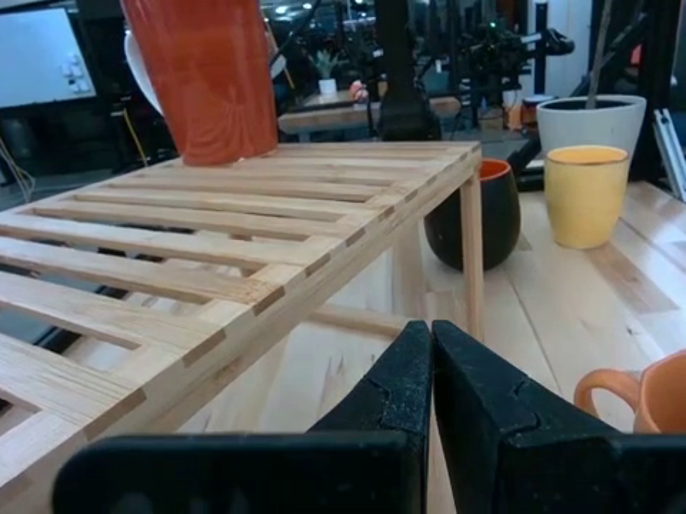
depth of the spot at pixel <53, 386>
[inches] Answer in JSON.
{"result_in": 4.4}
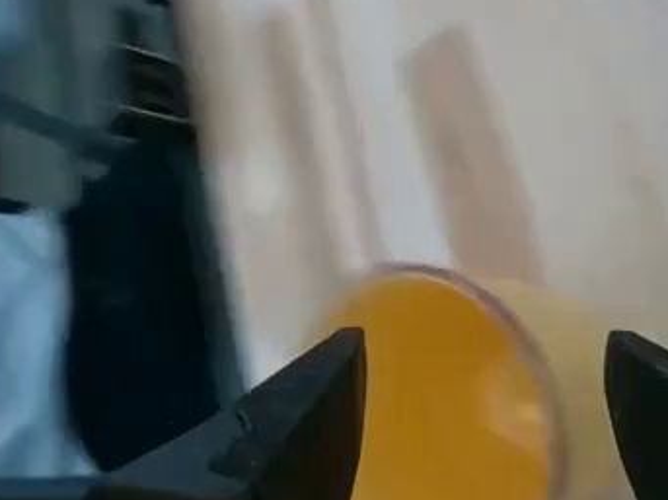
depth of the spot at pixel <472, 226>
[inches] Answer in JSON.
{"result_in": 11.4}
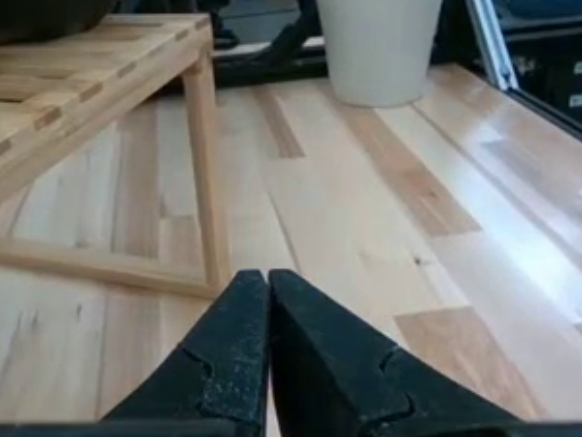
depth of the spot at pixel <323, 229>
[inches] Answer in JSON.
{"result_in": 18.3}
